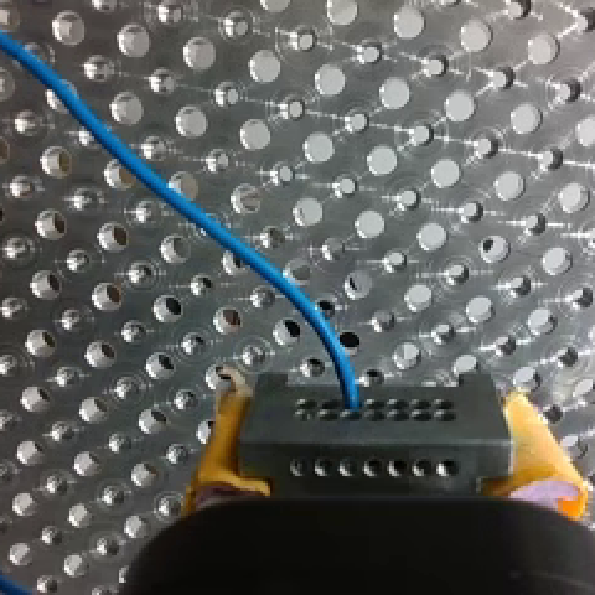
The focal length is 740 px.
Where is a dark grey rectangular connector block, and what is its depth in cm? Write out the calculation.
Location: (422, 442)
Edges: (241, 435), (509, 435)
Apparent size = 509 - 241 = 268 px
Actual size ≈ 4.0 cm
Depth = focal length * actual size / apparent size = 740 * 4.0 / 268 = 11.0 cm
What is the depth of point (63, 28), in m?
0.225
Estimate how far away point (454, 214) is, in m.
0.233
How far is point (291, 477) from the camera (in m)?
0.111
